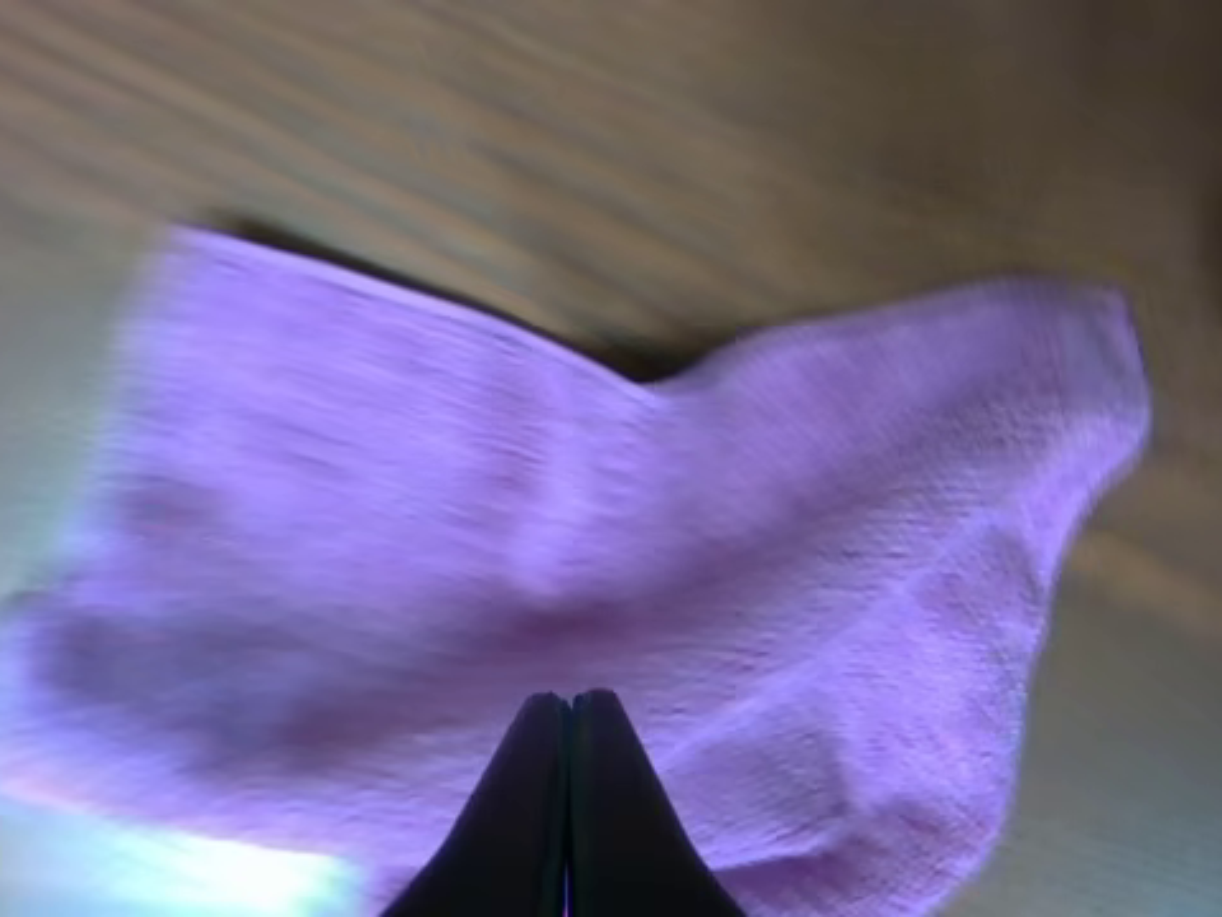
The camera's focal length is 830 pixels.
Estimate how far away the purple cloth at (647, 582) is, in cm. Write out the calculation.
Actual size ≈ 29.1 cm
Opposite edges: (61, 549), (1047, 605)
Size in the image = √((1047 - 61)² + (605 - 549)²) = 988 px
Distance from the camera = focal length · actual size / size in the image = 830 · 29.1 / 988 = 24.4 cm
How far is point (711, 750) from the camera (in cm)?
23.9
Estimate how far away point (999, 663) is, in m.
0.243
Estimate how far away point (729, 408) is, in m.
0.232
